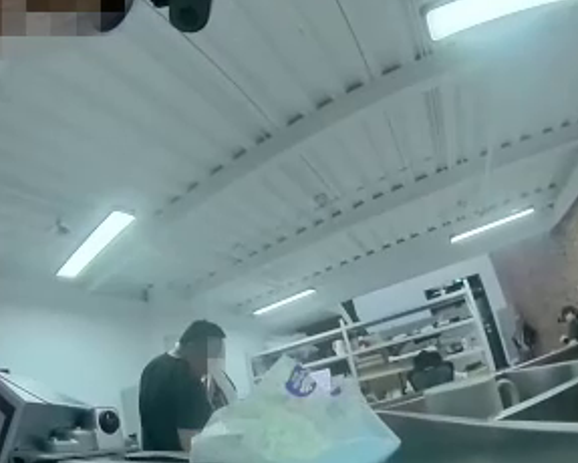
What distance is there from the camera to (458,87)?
2138 mm

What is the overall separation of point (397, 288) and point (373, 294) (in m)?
0.348

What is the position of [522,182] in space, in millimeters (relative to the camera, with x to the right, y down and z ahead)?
(2793, -749, 3277)

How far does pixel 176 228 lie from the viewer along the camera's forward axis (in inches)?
118.98

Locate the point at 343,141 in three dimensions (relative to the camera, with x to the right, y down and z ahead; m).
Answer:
(0.432, -0.733, 2.510)

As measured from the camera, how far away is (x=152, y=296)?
3.904 m

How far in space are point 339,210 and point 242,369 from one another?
2.633 metres

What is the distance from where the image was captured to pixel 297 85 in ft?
6.635

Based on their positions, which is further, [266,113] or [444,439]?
[266,113]

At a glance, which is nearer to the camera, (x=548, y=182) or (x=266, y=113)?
(x=266, y=113)

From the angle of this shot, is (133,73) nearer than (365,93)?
Yes

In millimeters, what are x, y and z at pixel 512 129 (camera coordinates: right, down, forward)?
(2074, -1076, 2586)

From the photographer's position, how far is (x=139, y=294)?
3.835 metres

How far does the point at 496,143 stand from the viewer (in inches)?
108.72

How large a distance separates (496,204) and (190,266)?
4053mm

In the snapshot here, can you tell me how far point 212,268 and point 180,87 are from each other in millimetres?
2551

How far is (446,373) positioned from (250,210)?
2443 mm

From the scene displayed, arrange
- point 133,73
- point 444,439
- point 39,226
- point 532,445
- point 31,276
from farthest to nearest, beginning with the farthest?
point 31,276, point 39,226, point 133,73, point 444,439, point 532,445

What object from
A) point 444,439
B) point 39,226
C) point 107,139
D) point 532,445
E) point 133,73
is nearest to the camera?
point 532,445

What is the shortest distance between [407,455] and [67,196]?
284.1 centimetres

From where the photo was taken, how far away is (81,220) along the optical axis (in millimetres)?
2541

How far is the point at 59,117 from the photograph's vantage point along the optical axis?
66.71 inches

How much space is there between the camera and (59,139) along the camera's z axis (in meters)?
1.822
